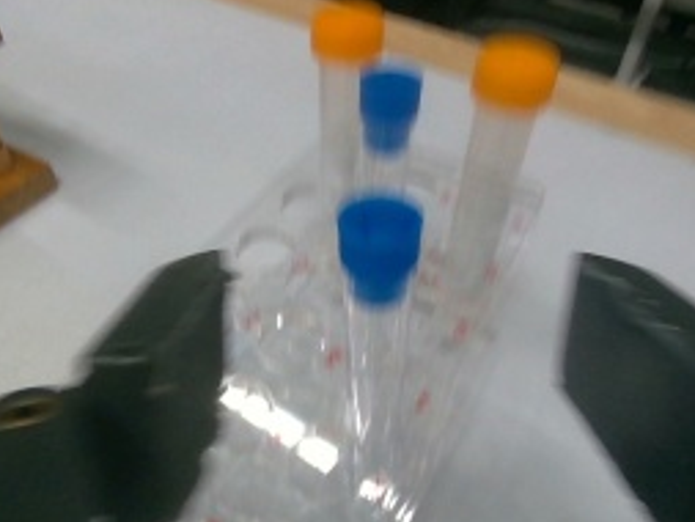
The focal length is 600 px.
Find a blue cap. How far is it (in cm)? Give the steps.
Position in the image: (380, 218)
Edge pixels: (380, 196), (380, 303)
Size in pixels = 303 − 196 = 107 px
Real size ≈ 2.1 cm
Depth = focal length × real size / size in pixels = 600 × 2.1 / 107 = 11.8 cm
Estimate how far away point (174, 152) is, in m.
0.327
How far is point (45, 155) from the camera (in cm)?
32.4
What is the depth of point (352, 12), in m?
0.168
